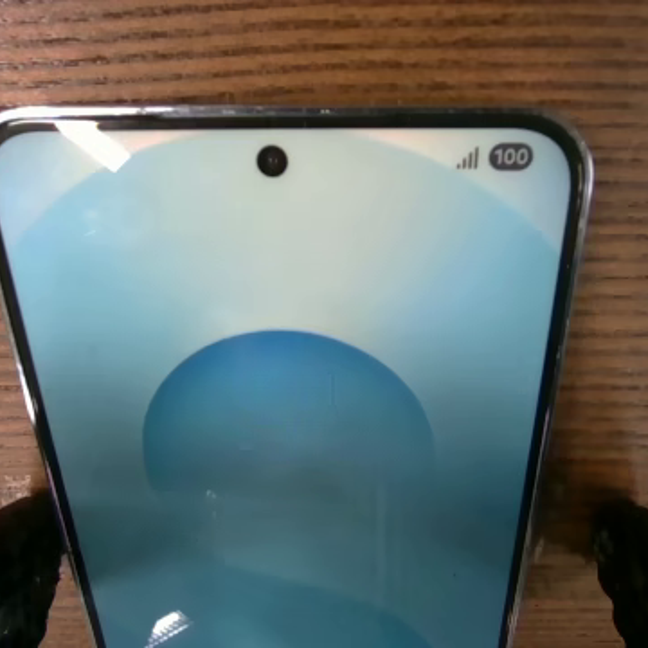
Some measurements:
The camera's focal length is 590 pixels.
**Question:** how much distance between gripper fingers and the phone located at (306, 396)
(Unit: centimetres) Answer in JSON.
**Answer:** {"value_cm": 2.9}

